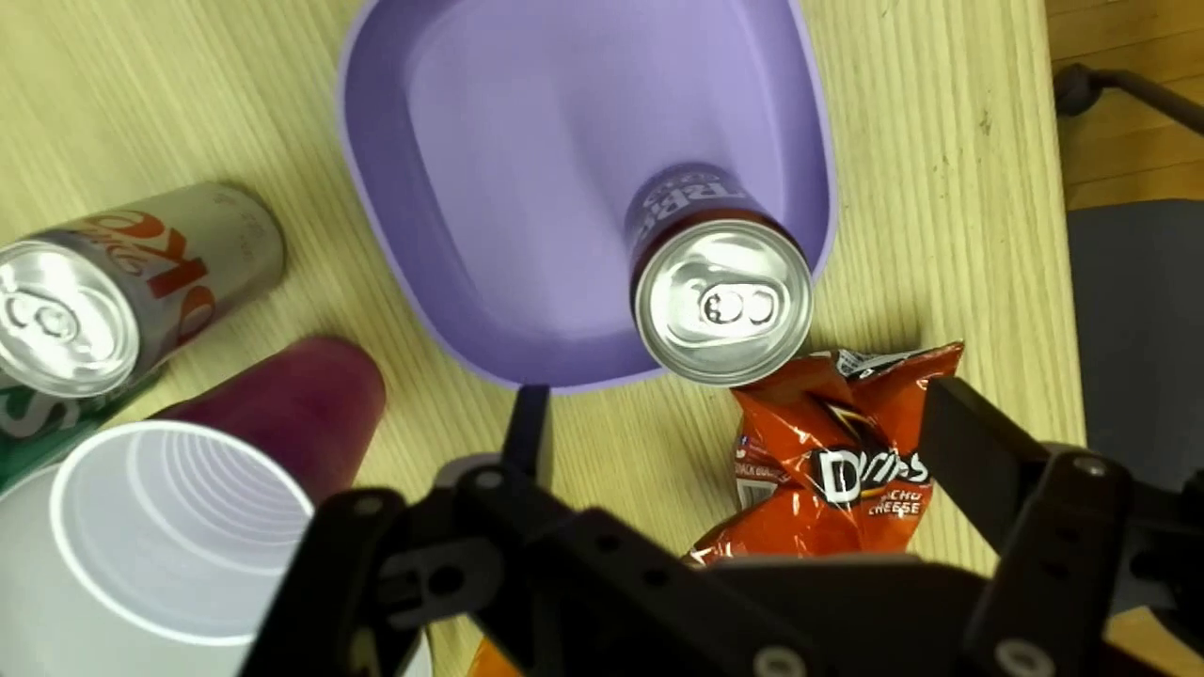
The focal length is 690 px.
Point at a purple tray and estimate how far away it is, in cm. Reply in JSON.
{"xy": [524, 104], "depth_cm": 29.4}
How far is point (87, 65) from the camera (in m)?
0.293
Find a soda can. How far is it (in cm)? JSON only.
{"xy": [118, 283], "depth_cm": 21.9}
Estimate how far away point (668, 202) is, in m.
0.235
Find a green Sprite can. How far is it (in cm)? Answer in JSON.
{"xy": [48, 421], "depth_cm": 26.9}
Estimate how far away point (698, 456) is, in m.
0.355
